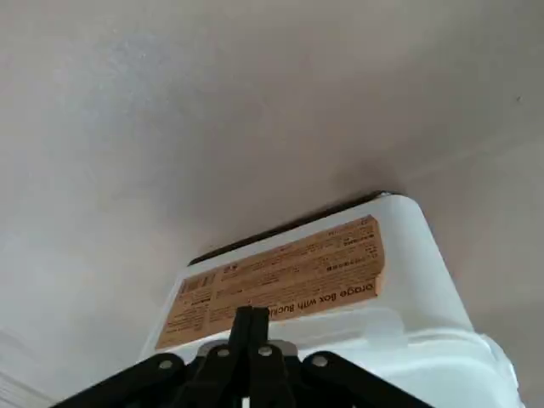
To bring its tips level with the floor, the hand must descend 3.7 inches.
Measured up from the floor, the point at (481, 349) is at 4.3 inches.
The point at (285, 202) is 0.0 inches above the floor.
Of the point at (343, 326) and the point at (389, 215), the point at (389, 215) is lower.
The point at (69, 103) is 0.0 inches above the floor.
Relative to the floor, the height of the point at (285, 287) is 2.6 inches.
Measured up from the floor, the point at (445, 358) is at 4.5 inches.
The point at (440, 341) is 4.4 inches above the floor.
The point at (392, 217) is 1.2 inches above the floor.
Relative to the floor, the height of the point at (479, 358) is 4.5 inches.
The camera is 7.1 inches above the floor.
